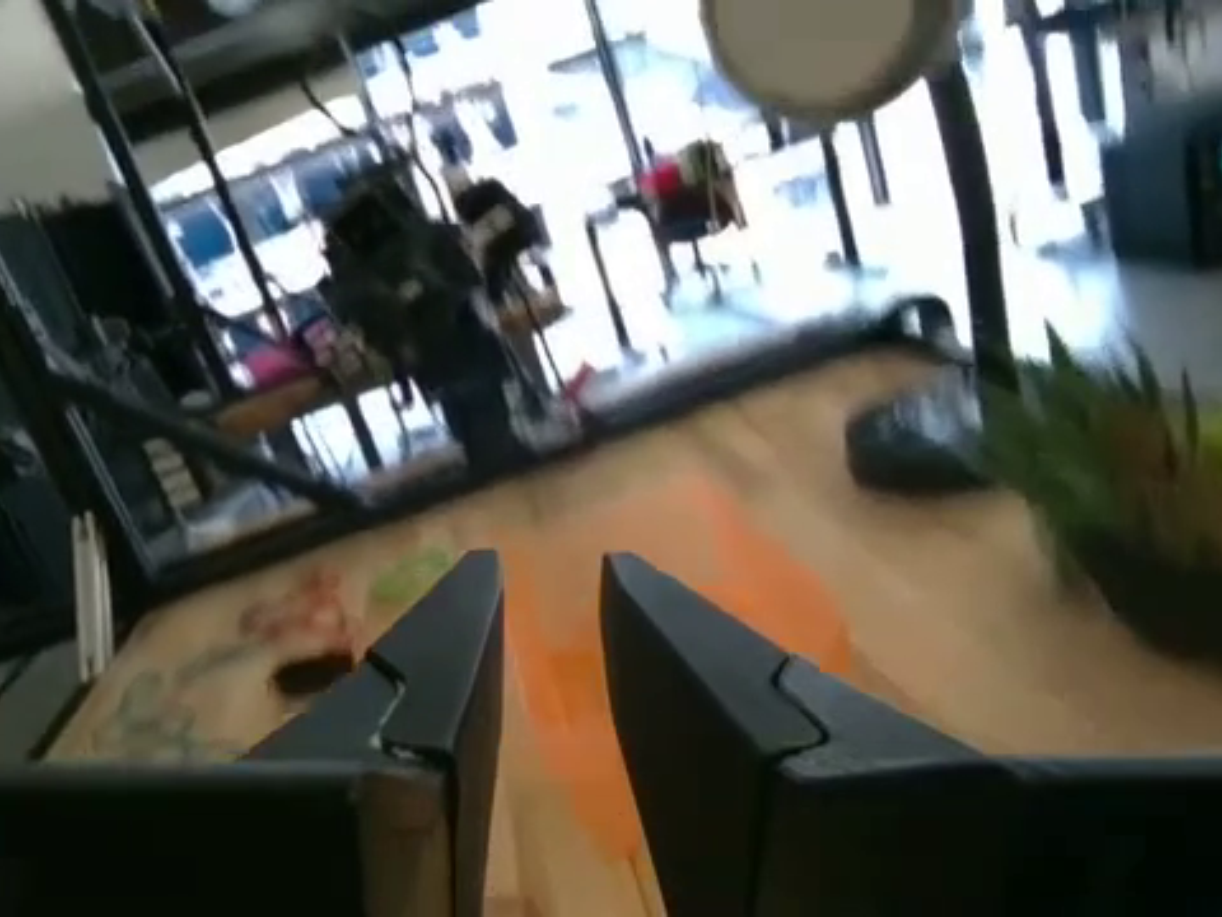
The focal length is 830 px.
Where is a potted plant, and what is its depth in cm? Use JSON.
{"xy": [1159, 482], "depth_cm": 28.1}
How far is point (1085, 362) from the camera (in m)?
0.319
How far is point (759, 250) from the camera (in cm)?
383.2
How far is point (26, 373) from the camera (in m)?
0.714
